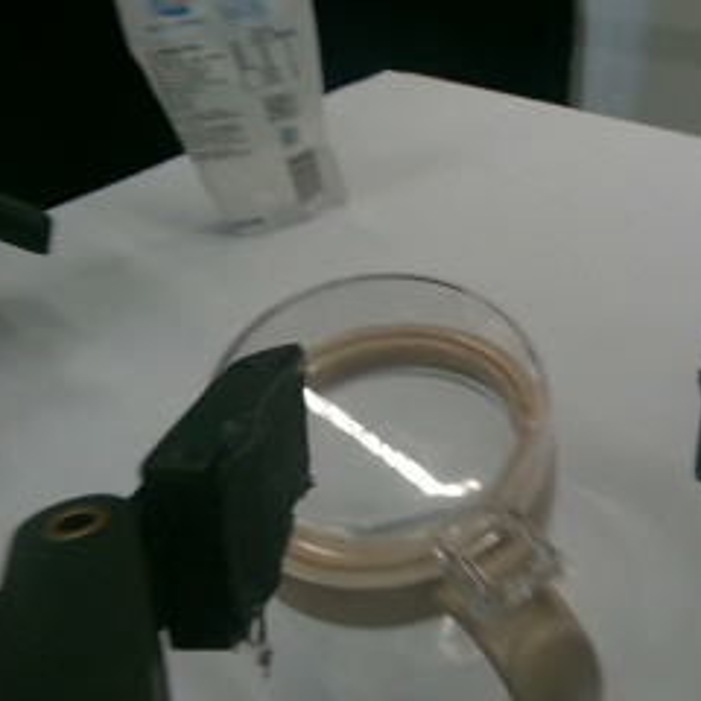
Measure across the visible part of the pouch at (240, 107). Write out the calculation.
Actual size ≈ 9.1 cm
Edges: (170, 119), (323, 93)
Size in pixels = √((323 − 170)² + (119 − 93)²) = 155 px
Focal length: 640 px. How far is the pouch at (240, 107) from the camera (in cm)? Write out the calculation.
Depth = focal length × actual size / size in pixels = 640 × 9.1 / 155 = 37.6 cm
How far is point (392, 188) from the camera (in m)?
0.444
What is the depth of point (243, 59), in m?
0.355
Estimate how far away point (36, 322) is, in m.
0.362
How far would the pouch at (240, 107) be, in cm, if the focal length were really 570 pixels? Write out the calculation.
Depth = focal length × actual size / size in pixels = 570 × 9.1 / 155 = 33.5 cm
